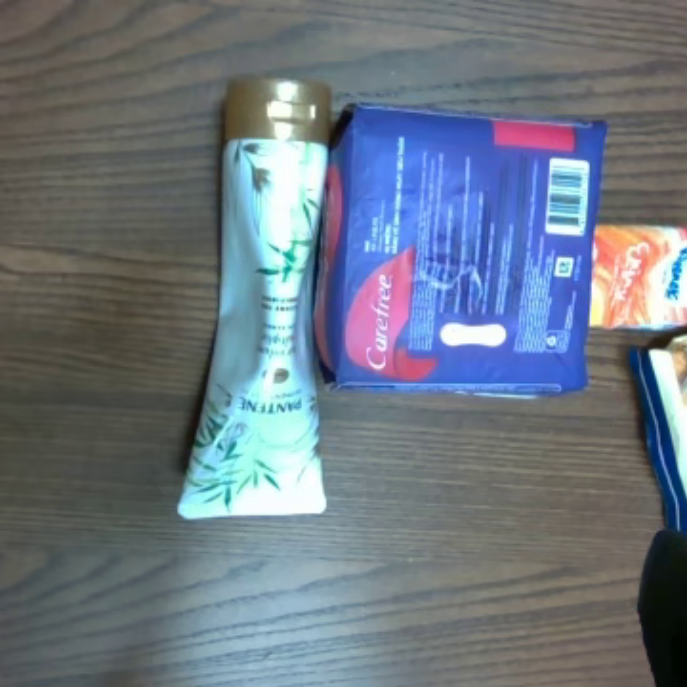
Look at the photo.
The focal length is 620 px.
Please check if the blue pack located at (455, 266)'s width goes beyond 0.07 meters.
yes

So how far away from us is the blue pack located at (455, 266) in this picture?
26.8 centimeters

